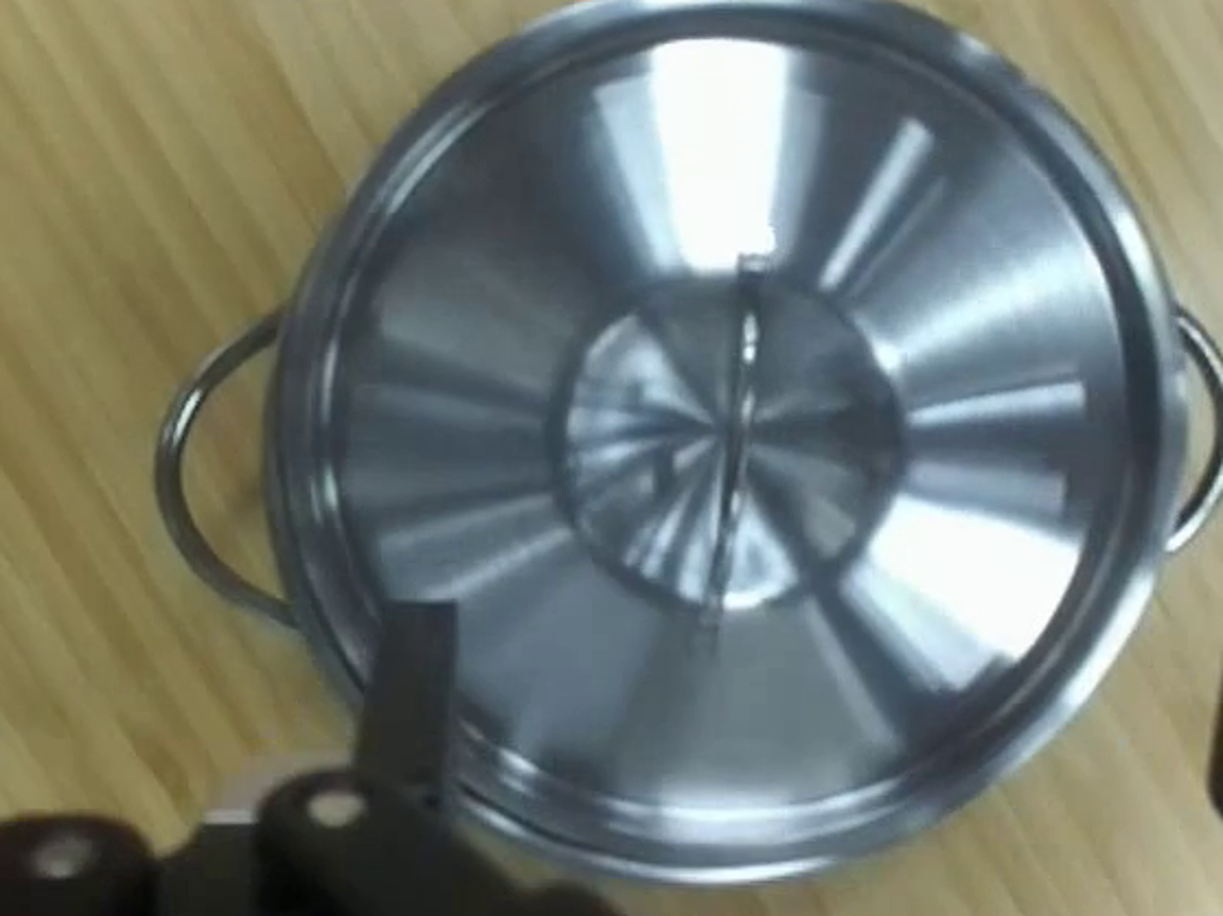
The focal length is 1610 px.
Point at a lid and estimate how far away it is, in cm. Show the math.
Position in the image: (726, 395)
Opposite edges: (419, 110), (1044, 735)
Apparent size = √((1044 - 419)² + (735 - 110)²) = 884 px
Real size ≈ 11.5 cm
Depth = focal length · real size / apparent size = 1610 · 11.5 / 884 = 20.9 cm
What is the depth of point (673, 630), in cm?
21.4
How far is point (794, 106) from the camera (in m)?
0.206
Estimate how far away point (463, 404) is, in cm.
21.0
